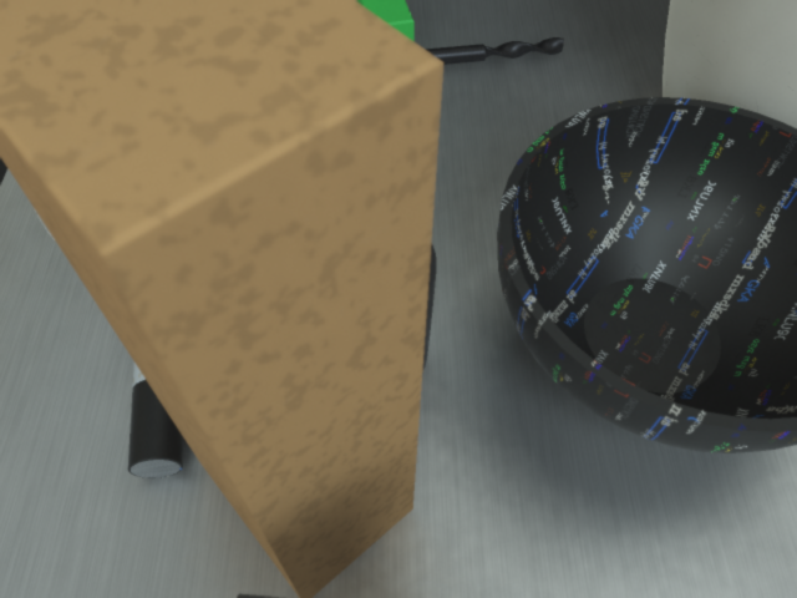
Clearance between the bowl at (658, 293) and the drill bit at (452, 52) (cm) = 11.9
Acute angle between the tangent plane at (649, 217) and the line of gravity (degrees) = 47
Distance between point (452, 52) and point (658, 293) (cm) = 17.4
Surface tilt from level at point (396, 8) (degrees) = 0
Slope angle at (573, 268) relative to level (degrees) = 38
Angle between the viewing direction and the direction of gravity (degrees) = 34
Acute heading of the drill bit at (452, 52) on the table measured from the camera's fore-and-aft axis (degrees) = 81
